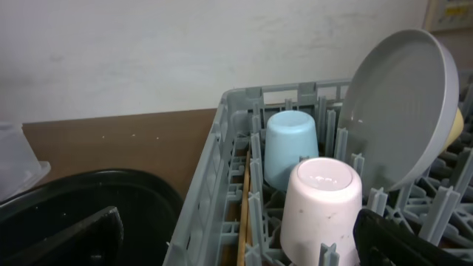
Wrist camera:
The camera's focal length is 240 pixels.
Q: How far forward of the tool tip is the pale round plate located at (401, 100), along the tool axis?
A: Roughly 17.4 centimeters ahead of the tips.
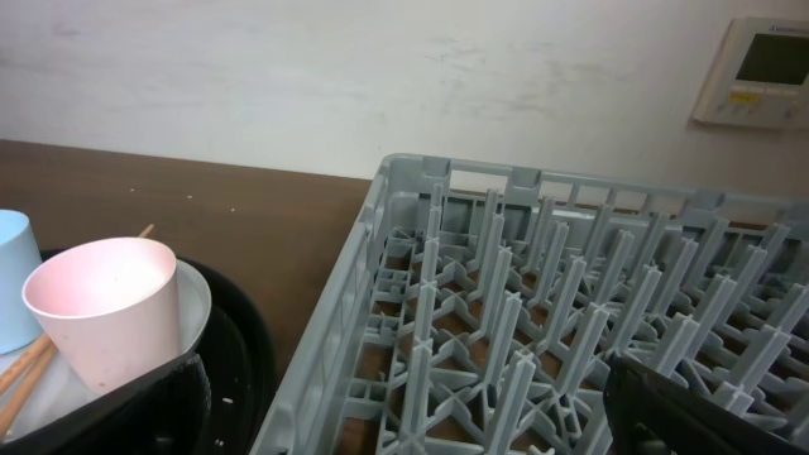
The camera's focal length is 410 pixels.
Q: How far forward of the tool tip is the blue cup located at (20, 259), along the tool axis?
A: Roughly 16.9 centimeters ahead of the tips.
